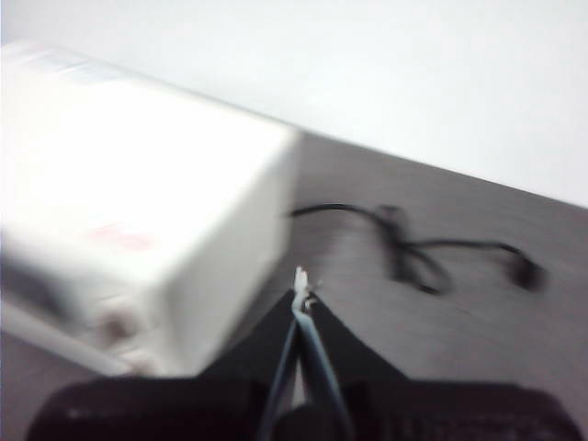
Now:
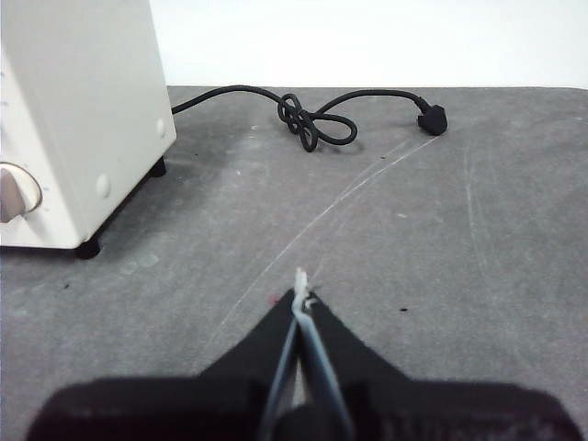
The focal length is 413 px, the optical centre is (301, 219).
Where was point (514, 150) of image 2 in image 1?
out of view
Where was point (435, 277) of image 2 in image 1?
out of view
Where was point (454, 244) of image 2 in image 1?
out of view
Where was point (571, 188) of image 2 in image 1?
out of view
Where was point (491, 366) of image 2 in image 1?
out of view
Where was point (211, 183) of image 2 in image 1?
hidden
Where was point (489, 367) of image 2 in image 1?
out of view
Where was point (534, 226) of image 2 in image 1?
out of view
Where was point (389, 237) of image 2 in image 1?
out of view
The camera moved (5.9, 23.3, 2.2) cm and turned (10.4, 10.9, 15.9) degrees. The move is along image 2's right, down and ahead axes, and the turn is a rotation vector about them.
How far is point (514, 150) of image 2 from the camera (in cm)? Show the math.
Match in image 1: out of view, so can't triangulate
Estimated depth ≈ 48.8 cm
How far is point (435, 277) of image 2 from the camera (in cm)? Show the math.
Match in image 1: out of view, so can't triangulate
Estimated depth ≈ 31.0 cm
